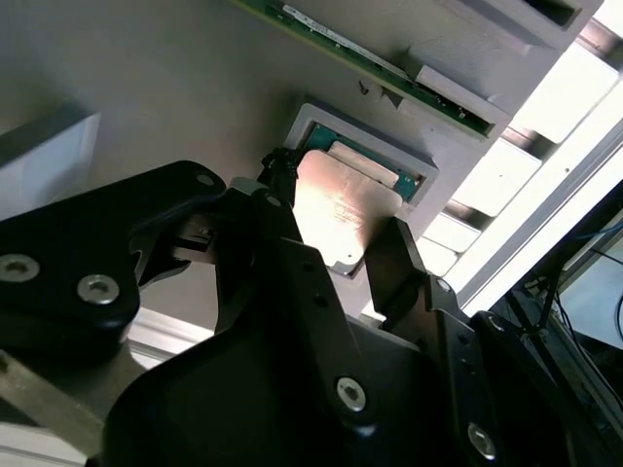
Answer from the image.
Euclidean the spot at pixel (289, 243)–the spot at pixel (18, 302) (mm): 56
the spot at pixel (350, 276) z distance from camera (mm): 172
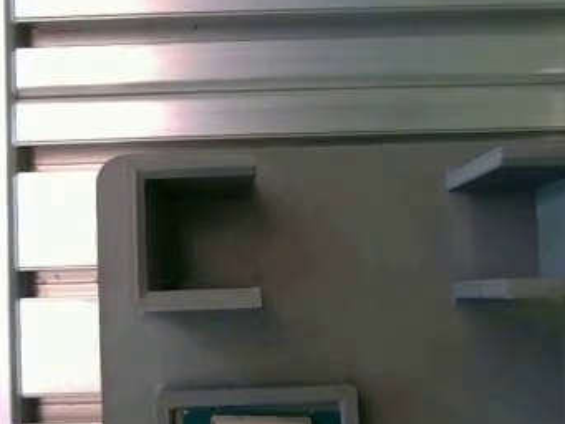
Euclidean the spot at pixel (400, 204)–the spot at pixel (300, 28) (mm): 66
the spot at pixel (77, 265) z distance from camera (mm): 203
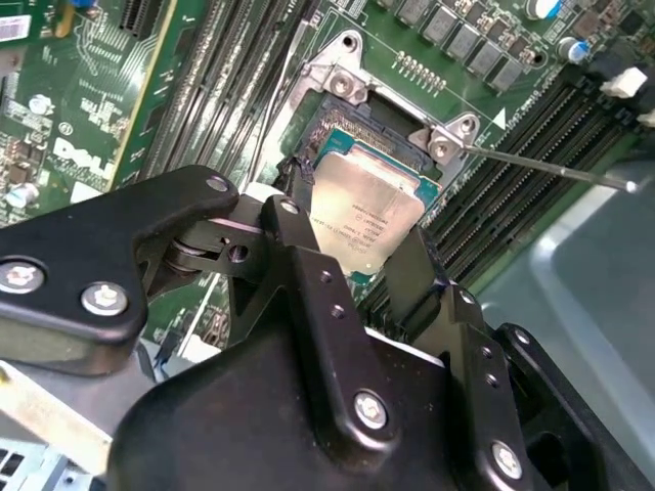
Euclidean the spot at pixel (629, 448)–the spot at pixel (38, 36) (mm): 220
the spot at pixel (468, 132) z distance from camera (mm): 162
